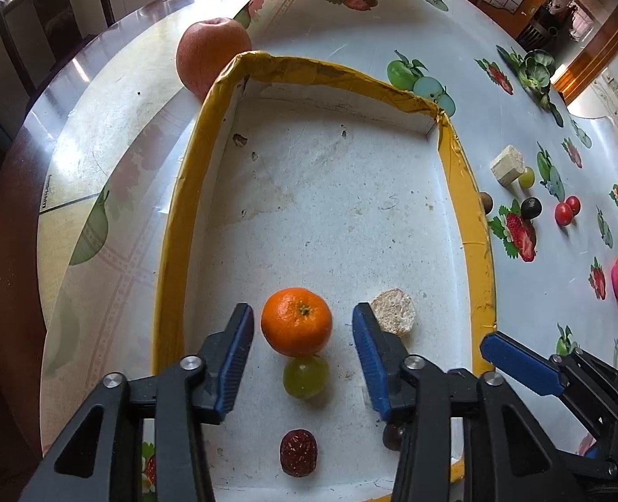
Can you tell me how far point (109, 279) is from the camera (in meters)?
0.132

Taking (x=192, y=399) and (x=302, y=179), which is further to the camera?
(x=302, y=179)

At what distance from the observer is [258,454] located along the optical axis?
0.413 ft

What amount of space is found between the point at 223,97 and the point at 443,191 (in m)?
0.185

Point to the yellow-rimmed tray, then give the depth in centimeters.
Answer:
(471, 232), 17.4 centimeters

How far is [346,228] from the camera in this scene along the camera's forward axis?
183mm

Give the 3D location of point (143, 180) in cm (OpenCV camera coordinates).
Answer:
(-11.5, -4.8, 16.2)

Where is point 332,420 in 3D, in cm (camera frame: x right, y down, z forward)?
(1.5, 10.1, 14.1)

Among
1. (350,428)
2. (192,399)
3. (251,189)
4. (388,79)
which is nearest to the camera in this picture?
(192,399)

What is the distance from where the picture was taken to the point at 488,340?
0.122m

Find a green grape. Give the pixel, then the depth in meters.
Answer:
[306, 375], 0.130 meters

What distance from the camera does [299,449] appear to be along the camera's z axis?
119 millimetres

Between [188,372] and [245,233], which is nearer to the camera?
[188,372]

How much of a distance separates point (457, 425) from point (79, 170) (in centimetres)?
38.9

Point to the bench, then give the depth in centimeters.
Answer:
[471,58], 27.6 centimeters

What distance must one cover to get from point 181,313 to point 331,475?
0.436ft

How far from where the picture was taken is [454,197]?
0.196 meters

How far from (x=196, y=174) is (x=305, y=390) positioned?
0.126 metres

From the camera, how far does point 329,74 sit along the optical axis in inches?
7.22

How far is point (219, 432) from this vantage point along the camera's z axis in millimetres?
126

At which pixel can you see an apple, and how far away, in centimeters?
[210, 56], 16.1 centimeters
